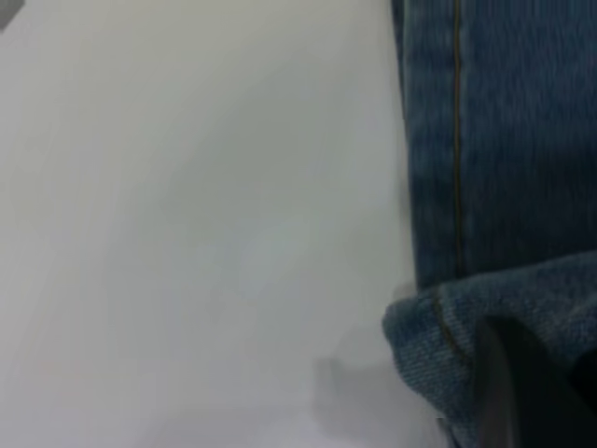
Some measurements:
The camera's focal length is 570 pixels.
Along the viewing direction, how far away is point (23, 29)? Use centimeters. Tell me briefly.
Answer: Estimated at 24.4 cm.
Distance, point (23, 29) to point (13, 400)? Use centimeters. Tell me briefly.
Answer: Somewhere around 15.2 cm.
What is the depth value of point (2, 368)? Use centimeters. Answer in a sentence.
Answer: The camera is 22.1 cm from point (2, 368).
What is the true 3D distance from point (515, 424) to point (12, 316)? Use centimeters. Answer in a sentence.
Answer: That's roughly 20.0 cm.
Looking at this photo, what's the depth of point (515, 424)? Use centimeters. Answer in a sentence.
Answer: The depth is 8.3 cm.
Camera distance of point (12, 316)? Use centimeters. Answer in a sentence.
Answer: The camera is 22.3 cm from point (12, 316).
